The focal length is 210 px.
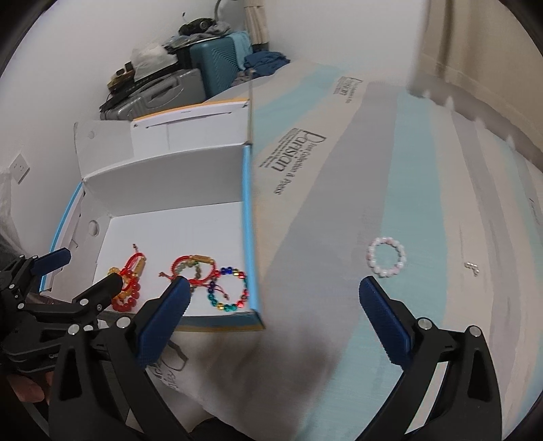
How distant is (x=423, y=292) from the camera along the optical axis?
0.258m

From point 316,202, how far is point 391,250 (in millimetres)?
156

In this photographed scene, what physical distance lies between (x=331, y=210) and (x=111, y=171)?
15.76 inches

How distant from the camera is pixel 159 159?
281mm

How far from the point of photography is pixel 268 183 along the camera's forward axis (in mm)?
405

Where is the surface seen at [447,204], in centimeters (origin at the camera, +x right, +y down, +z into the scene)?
(39.7, -3.8, 37.0)

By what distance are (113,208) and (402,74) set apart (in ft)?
4.205

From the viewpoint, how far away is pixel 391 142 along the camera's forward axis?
516 mm

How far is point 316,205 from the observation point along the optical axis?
370 mm

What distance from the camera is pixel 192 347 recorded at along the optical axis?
230 millimetres

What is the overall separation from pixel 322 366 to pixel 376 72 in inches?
47.73

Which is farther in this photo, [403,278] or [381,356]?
[403,278]

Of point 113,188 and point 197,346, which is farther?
point 113,188

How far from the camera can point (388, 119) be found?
60.7cm

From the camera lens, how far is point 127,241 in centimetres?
32.5

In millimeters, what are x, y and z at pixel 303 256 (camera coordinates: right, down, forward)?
(39, 53, 308)

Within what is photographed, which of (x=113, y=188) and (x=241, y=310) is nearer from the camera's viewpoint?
(x=241, y=310)
